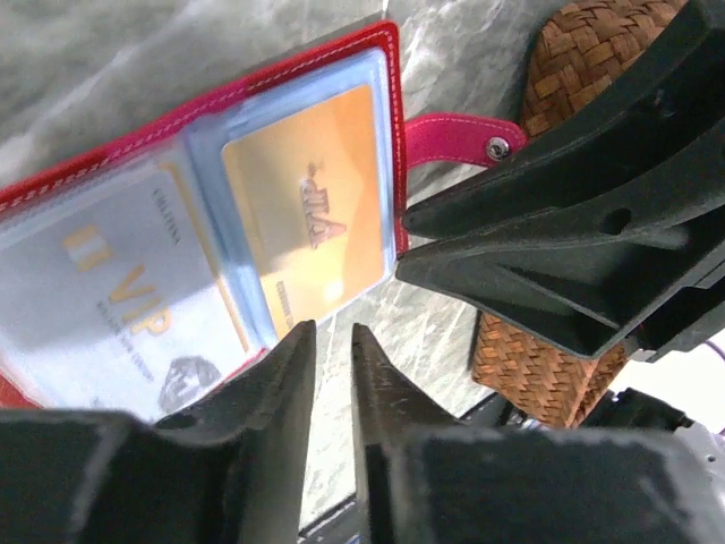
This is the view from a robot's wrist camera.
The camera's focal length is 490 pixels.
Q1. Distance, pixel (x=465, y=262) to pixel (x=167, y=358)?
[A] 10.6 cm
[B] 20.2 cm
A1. A

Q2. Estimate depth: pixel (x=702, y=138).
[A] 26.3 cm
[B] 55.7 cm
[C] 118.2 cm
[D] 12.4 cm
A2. D

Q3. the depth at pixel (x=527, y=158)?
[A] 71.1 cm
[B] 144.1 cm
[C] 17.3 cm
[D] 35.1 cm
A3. C

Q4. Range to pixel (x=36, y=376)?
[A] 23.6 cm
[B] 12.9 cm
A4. B

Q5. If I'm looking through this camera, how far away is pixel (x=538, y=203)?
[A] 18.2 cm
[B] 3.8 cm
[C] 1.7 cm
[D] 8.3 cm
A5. A

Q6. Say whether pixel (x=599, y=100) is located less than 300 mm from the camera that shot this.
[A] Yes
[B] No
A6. A

